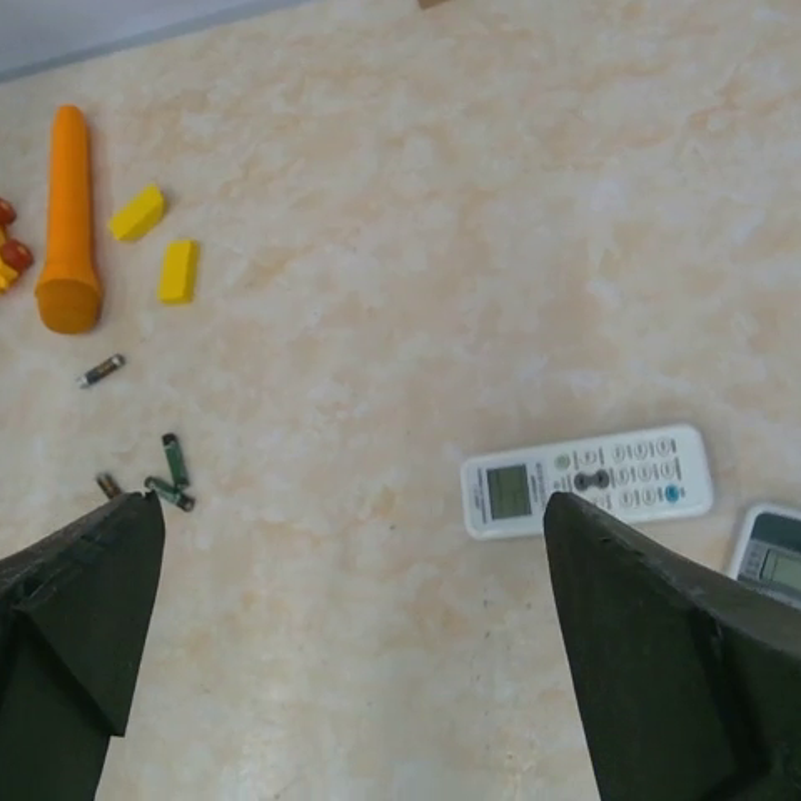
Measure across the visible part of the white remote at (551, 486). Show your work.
Physical size ≈ 13.1 cm
Endpoints: (462, 498), (707, 467)
Size in the image = √((707 − 462)² + (498 − 467)²) = 247 px
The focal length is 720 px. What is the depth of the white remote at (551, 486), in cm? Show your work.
Distance = focal length × physical size / size in the image = 720 × 13.1 / 247 = 38.2 cm
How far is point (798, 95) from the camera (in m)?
0.430
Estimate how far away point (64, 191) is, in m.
0.616
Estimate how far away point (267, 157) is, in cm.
58.0
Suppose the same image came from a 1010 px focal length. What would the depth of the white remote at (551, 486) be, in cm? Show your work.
Distance = focal length × physical size / size in the image = 1010 × 13.1 / 247 = 53.6 cm
